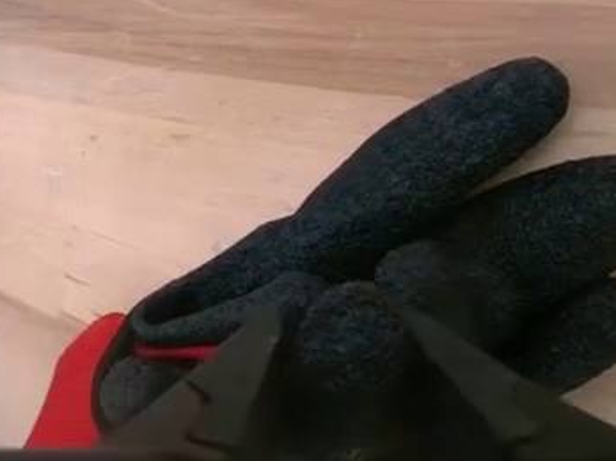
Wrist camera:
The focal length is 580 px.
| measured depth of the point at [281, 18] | 18 cm |
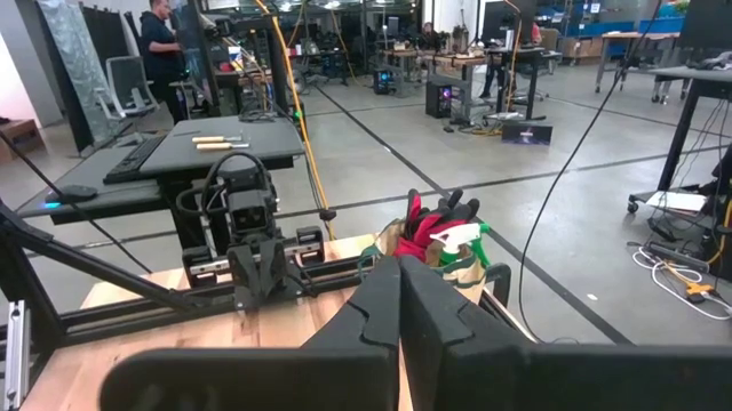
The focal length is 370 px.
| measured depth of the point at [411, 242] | 63 cm |
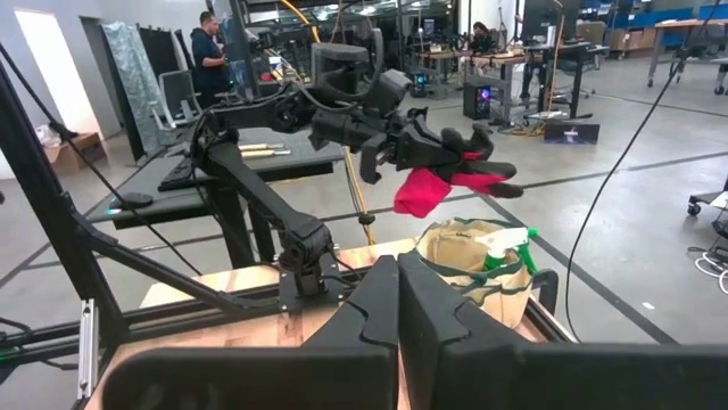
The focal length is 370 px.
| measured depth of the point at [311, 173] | 113 cm |
